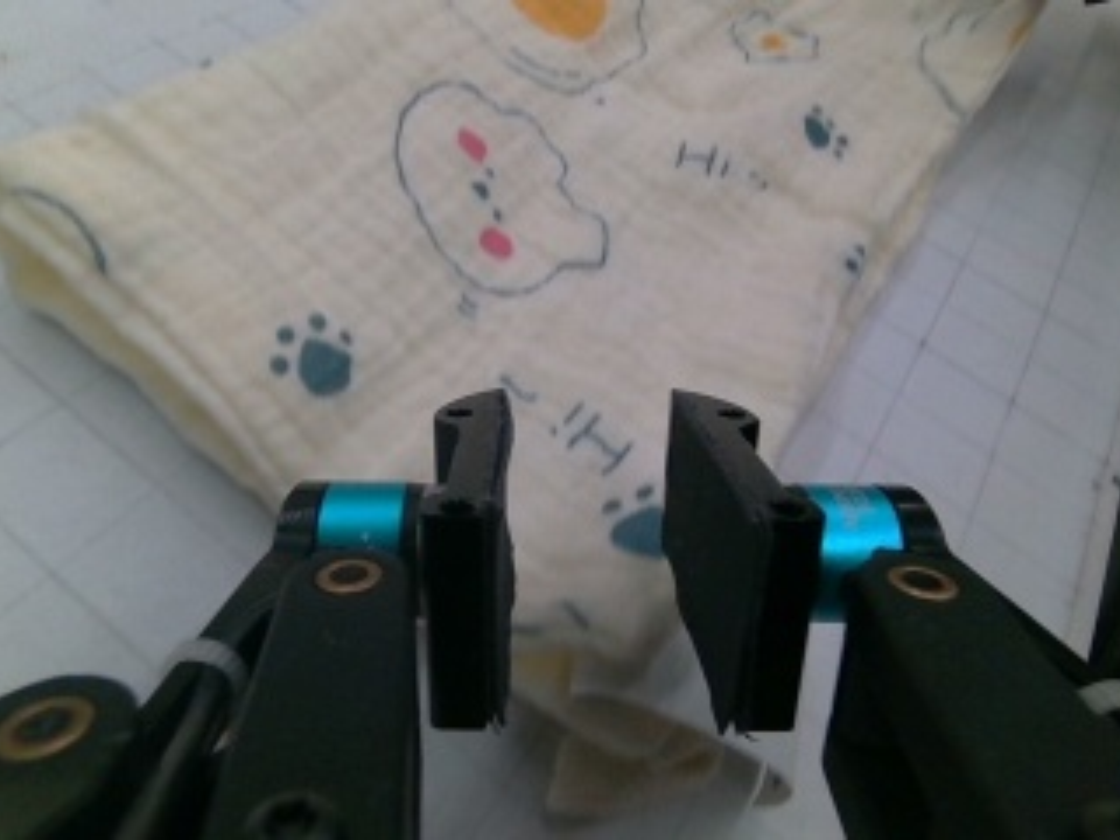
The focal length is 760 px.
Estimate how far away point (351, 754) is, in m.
0.049
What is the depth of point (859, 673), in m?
0.070
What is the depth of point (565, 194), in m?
0.179
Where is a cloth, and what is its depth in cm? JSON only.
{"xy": [561, 201], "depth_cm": 17.8}
